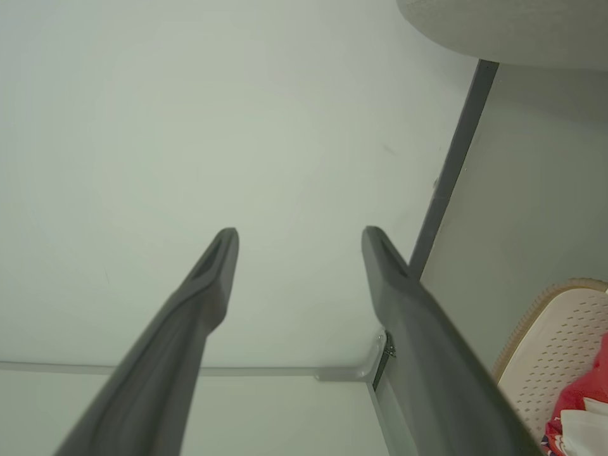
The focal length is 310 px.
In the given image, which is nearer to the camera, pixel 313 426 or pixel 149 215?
pixel 149 215

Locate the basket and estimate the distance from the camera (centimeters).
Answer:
(556, 342), 40.2 centimeters

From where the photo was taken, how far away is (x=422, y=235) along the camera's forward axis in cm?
86.3

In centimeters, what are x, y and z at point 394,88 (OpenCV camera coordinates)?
(19.5, -30.0, 71.0)

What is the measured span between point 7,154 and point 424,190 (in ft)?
3.086

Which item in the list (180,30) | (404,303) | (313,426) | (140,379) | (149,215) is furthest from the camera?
(313,426)

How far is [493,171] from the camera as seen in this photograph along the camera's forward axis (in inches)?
26.58

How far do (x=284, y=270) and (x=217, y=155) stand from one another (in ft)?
1.121

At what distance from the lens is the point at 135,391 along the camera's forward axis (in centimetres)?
5.8

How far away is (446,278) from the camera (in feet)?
2.570

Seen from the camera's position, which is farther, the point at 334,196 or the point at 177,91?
the point at 334,196

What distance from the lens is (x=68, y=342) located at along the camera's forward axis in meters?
0.816

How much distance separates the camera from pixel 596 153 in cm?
48.2

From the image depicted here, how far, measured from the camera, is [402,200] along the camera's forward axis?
820 mm

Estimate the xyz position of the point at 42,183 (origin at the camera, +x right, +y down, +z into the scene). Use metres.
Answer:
(-0.566, -0.098, 0.645)

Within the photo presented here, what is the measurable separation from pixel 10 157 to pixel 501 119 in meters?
1.008

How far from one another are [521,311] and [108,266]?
90.3 cm

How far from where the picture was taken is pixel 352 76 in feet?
2.236
